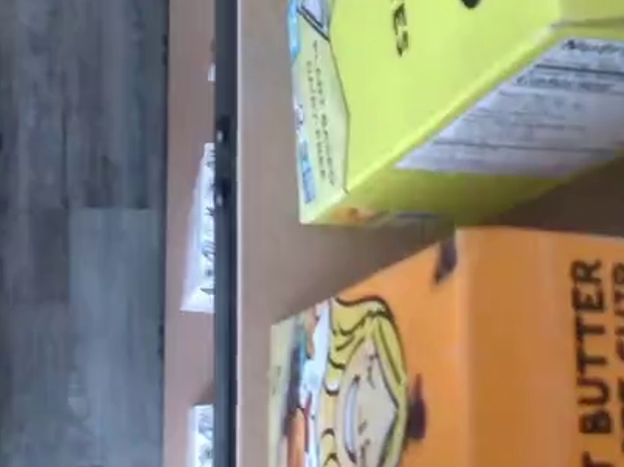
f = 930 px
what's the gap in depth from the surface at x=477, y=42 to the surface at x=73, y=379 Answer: 779 mm
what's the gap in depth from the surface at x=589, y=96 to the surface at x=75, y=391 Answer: 772 mm
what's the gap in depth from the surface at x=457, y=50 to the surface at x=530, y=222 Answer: 126 mm
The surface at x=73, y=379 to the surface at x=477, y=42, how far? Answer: 842 mm
